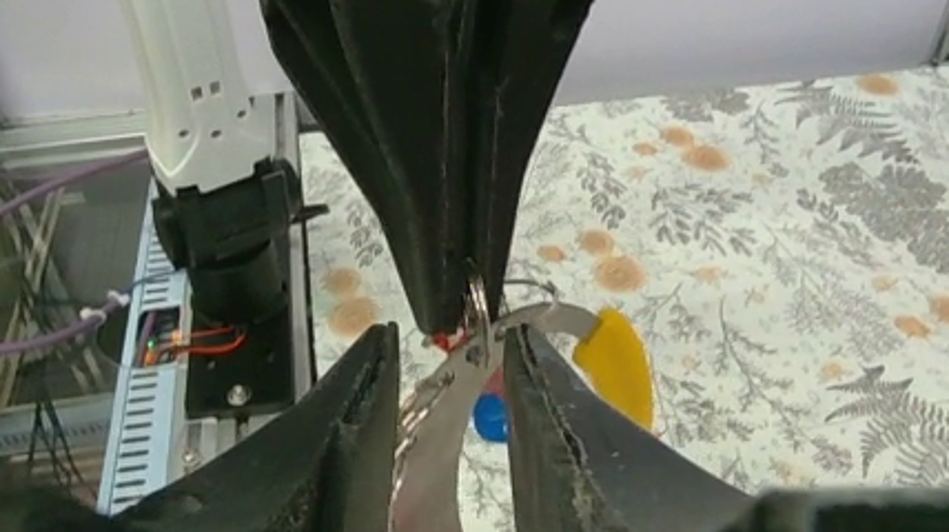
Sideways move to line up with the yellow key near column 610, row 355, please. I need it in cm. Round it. 4 cm to the right
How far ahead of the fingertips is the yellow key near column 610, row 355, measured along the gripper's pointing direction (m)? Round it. 0.04 m
